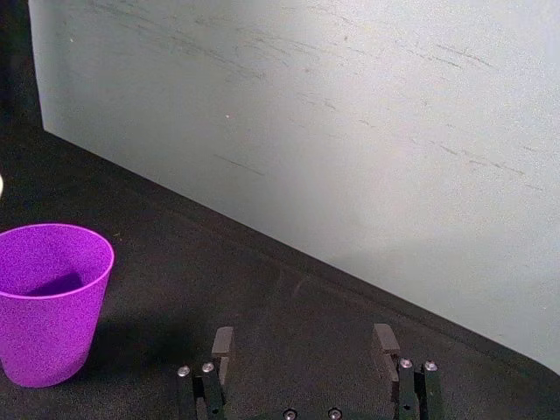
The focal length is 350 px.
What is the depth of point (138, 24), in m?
0.699
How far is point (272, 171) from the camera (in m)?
0.724
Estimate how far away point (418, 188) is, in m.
0.645
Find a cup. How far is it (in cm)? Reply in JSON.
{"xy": [55, 266], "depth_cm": 21.4}
